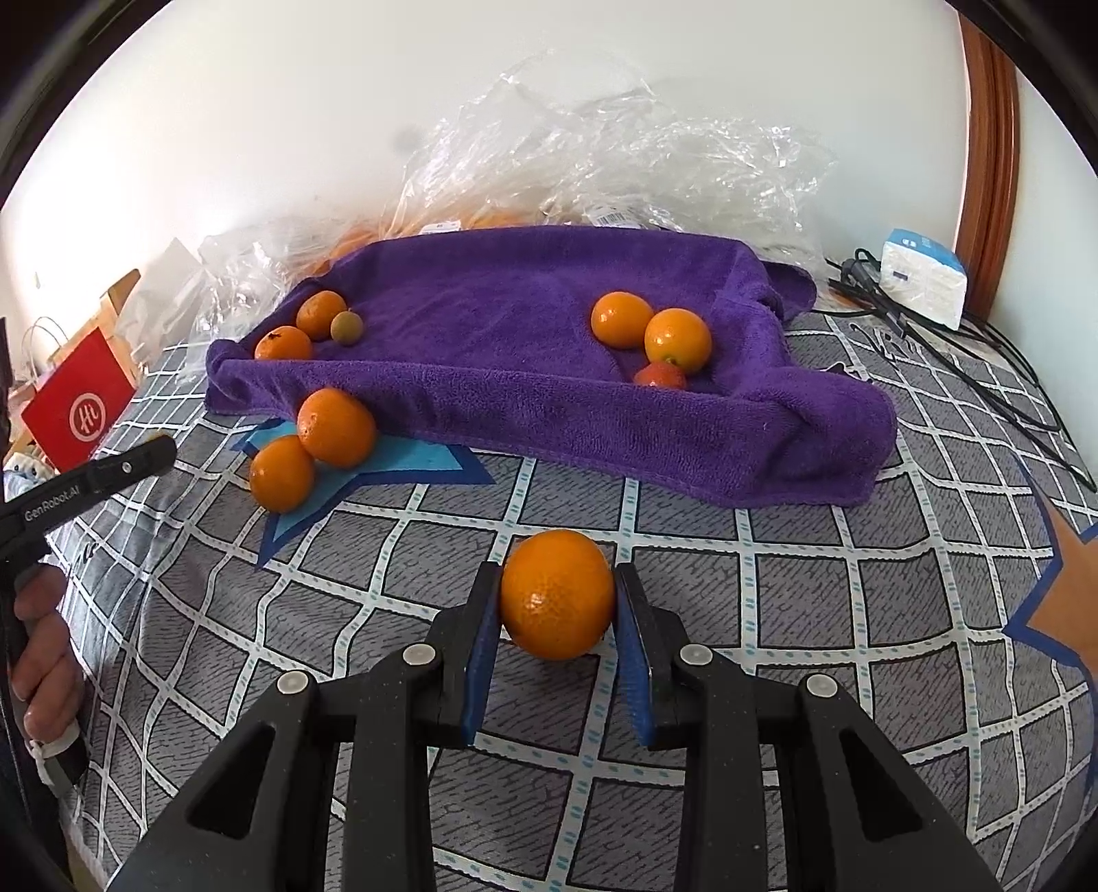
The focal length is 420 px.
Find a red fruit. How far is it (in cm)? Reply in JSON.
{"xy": [657, 372], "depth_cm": 16.8}
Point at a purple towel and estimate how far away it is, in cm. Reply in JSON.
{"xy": [478, 348], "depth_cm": 23.2}
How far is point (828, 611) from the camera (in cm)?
11.3
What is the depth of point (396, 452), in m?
0.184
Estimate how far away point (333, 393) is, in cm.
16.6
